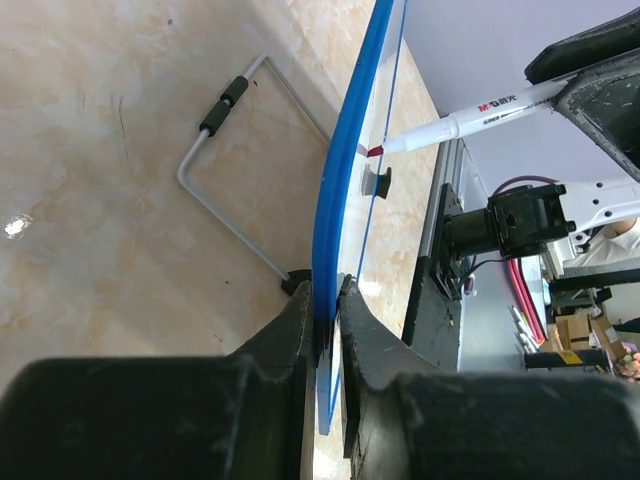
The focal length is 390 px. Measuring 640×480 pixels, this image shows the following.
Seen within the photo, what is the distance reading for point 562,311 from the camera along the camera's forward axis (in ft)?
15.618

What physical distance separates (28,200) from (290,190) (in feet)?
0.571

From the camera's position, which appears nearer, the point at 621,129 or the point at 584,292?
the point at 621,129

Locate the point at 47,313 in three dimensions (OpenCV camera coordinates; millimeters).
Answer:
(-112, 29, 156)

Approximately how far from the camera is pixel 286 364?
0.079 meters

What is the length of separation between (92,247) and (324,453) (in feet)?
0.672

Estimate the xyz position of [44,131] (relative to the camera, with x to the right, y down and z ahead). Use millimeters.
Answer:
(-123, -48, 169)

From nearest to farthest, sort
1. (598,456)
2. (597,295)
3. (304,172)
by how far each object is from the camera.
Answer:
1. (598,456)
2. (304,172)
3. (597,295)

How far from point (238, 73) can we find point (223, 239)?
0.128 metres

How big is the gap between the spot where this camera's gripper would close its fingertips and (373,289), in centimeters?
23.5

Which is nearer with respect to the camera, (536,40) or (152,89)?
(152,89)

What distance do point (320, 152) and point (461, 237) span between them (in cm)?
27.7

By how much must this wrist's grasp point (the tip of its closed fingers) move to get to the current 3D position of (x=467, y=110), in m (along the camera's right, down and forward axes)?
(0.055, -0.070, 0.003)

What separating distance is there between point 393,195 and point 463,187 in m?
0.309

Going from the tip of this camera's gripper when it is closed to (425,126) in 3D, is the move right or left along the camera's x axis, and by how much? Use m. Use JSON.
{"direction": "right", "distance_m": 0.039}

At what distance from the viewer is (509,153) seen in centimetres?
79.0

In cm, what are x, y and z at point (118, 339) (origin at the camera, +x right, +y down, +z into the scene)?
(-9.4, 4.5, 17.7)

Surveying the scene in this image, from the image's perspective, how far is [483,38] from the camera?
64.9cm

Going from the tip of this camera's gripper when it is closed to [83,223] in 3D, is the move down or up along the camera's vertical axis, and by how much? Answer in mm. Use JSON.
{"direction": "up", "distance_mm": 27}

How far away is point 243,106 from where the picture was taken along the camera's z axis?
0.279m

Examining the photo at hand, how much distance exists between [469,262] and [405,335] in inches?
10.23

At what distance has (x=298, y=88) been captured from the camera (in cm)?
34.3

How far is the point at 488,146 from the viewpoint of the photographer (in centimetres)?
79.5

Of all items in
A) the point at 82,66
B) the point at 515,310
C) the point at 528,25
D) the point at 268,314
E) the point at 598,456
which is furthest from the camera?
the point at 515,310

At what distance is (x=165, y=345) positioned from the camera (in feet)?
0.638

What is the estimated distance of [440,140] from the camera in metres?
0.155
